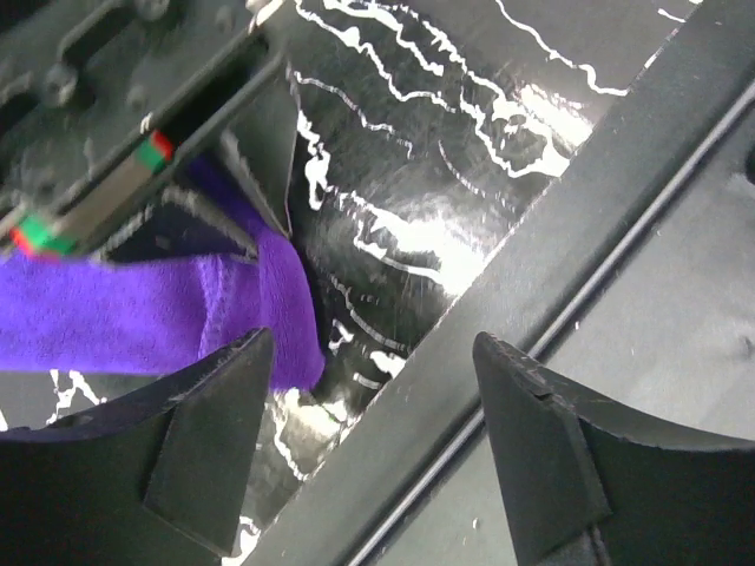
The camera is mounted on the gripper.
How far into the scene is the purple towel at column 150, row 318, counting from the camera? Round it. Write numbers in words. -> Nineteen centimetres
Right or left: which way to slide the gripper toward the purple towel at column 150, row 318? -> Left
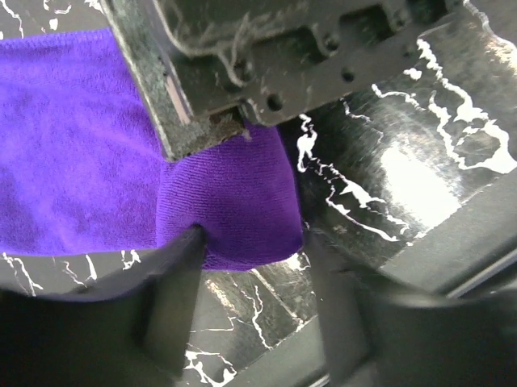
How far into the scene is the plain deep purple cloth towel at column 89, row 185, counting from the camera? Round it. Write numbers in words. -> Twenty-one centimetres
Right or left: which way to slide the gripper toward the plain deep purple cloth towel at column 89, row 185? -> Left
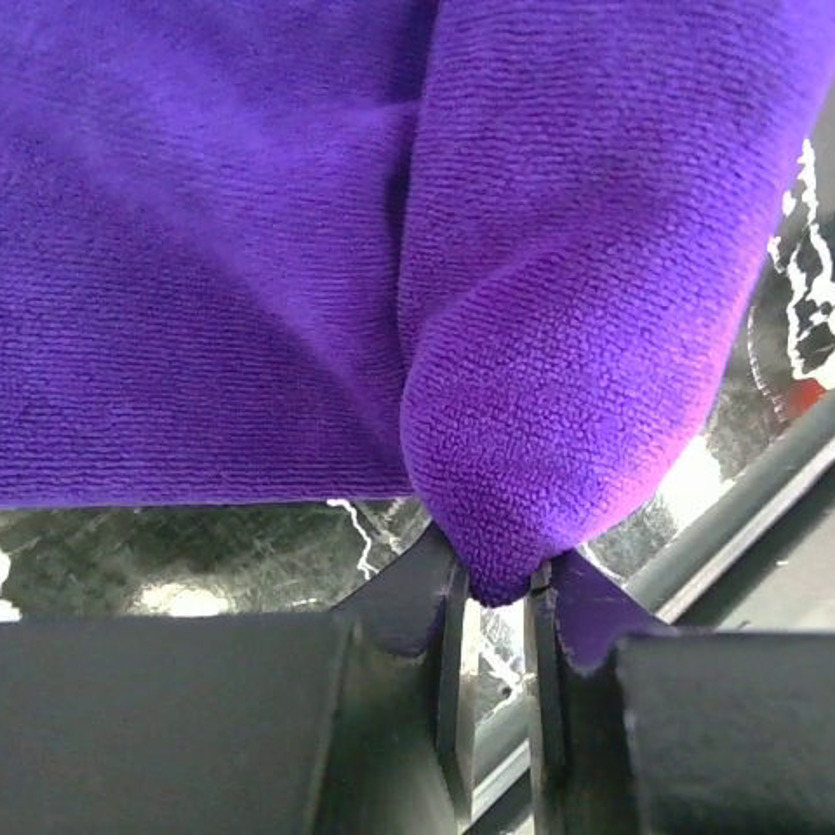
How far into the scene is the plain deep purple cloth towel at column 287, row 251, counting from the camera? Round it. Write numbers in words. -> Twelve centimetres
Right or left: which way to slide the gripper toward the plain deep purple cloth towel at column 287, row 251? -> Left
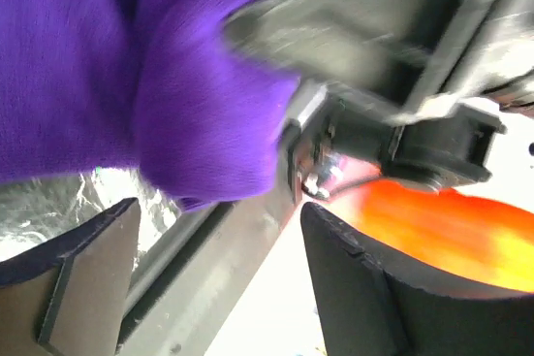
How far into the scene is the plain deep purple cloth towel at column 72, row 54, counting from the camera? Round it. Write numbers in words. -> Fourteen centimetres
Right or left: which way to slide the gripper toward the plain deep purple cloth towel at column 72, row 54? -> Left
